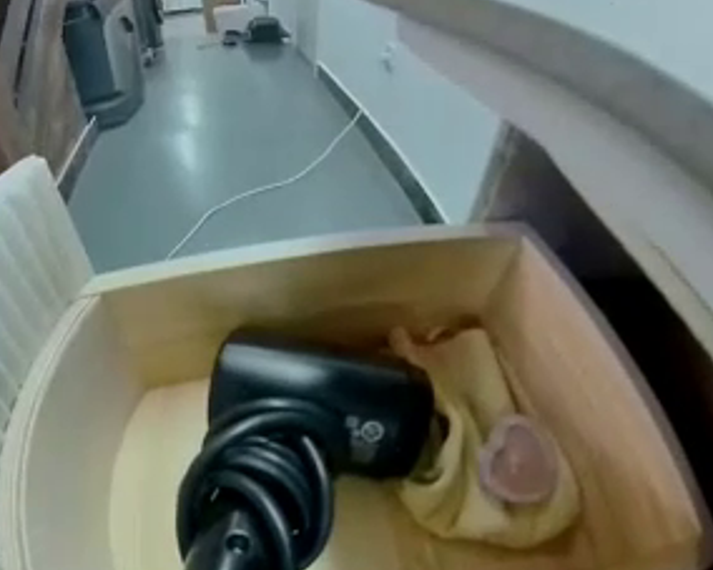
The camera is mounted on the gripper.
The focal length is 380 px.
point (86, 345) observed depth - 16 centimetres
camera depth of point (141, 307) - 19 centimetres
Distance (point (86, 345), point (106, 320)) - 2 centimetres
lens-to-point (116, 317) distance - 18 centimetres
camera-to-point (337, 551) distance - 19 centimetres
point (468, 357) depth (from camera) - 27 centimetres
